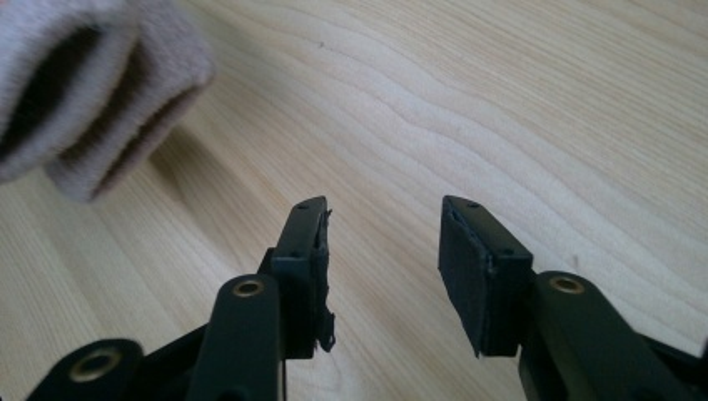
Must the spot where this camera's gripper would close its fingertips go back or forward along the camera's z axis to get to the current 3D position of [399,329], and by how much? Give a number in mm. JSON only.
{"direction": "forward", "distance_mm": 38}

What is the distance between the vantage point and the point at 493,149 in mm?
168

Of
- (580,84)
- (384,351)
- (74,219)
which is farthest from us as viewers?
(74,219)

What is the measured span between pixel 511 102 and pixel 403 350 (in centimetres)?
12.4

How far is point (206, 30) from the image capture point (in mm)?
221

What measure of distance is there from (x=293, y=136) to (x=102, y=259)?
0.377ft

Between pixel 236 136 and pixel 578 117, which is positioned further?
pixel 236 136

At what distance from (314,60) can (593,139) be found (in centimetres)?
14.4

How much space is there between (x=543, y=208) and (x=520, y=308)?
9.9cm

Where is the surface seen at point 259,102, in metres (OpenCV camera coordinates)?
(-0.051, -0.053, 0.197)

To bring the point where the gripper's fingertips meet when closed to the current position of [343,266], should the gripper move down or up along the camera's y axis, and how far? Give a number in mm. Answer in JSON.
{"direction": "down", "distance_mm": 23}

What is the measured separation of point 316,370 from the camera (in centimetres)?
15.0

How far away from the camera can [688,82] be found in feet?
0.535

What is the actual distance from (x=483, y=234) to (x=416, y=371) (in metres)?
0.090

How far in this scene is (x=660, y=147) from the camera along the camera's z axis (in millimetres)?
157

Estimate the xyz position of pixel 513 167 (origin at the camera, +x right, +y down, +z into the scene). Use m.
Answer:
(0.072, -0.015, 0.164)

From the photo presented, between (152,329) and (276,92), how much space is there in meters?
0.133

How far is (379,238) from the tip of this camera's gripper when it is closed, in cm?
5.2

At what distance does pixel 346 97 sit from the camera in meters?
0.189

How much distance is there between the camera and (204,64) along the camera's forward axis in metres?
0.143

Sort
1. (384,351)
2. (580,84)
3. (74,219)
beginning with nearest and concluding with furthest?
(384,351) < (580,84) < (74,219)

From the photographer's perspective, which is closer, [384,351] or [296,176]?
[384,351]

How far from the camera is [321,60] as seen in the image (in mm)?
200

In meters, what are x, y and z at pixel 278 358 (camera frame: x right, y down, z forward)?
(-0.011, 0.023, 0.053)

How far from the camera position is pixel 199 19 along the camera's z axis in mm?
225

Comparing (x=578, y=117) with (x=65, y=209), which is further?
(x=65, y=209)

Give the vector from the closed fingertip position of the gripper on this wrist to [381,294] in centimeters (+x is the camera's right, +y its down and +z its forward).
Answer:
(0.3, 3.4, 4.3)
